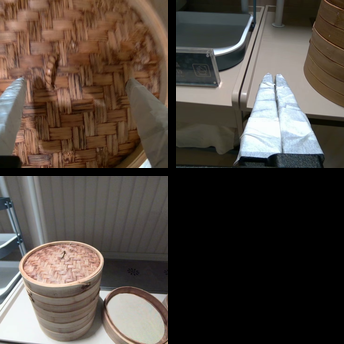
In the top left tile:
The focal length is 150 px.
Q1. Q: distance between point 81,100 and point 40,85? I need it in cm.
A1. approx 4.6 cm

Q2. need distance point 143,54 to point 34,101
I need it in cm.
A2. approx 13.2 cm

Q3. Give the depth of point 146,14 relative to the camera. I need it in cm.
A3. The depth is 17.9 cm.

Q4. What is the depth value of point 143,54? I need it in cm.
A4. It's 17.9 cm away.

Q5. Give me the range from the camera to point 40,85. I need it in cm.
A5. I'd say 15.3 cm.

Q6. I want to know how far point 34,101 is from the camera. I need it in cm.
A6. Point 34,101 sits about 15.1 cm away.

